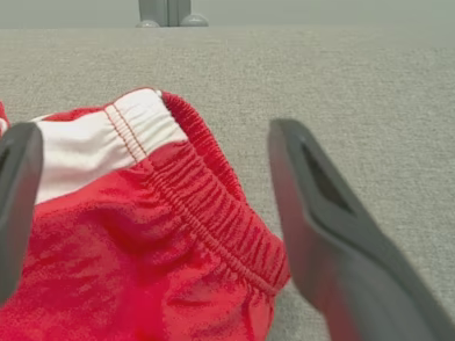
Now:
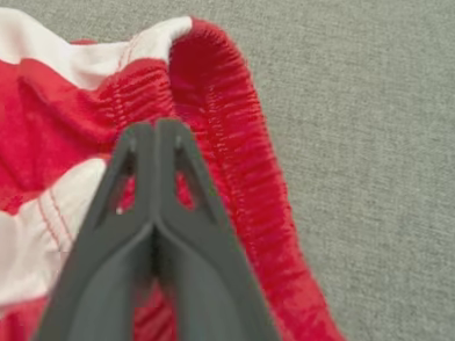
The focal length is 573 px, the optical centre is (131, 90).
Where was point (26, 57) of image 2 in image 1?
[68, 138]
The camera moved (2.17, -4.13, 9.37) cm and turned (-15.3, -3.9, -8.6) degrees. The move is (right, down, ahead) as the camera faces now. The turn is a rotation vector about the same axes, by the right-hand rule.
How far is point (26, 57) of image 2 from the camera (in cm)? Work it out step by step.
Match in image 1: (68, 138)
Lens distortion: small
With the camera's turn undone = (68, 138) rotated by (15.3, 3.9, 8.6) degrees = (112, -23)
Shift in x = 112 - 26 = 86 px
Pixels from centre = 112 - 131 = -19 px
Depth = (focal length · move right - pixels from centre · move ahead) / shift = (573 · 2.17 - (-19) · 9.37) / 86 = (1243.41 - (-178.03)) / 86 = 1421.44 / 86 = 16.5 cm
